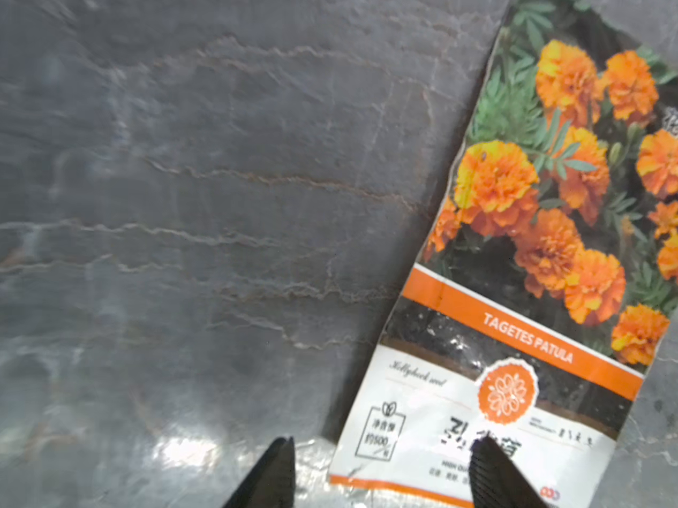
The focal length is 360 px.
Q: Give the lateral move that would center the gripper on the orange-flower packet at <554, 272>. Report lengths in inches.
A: Close to 2.6 inches right.
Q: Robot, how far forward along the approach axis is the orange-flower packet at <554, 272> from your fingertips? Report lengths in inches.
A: Still 2.1 inches.
